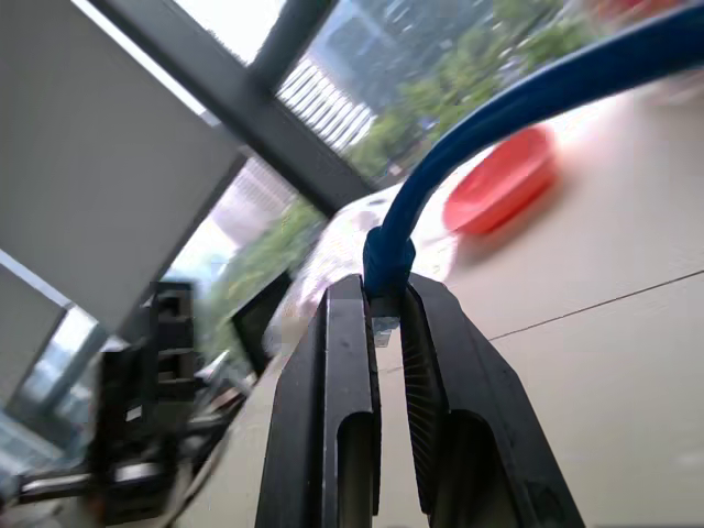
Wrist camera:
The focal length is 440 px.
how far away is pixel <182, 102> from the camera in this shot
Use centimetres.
Depth: 114.3 centimetres.
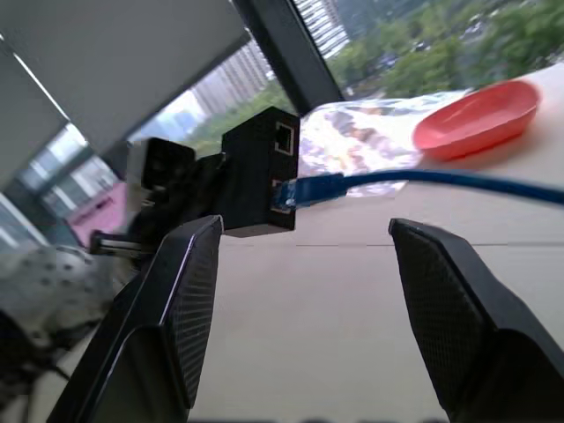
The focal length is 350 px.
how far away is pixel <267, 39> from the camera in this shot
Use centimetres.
Depth: 102.2 centimetres.
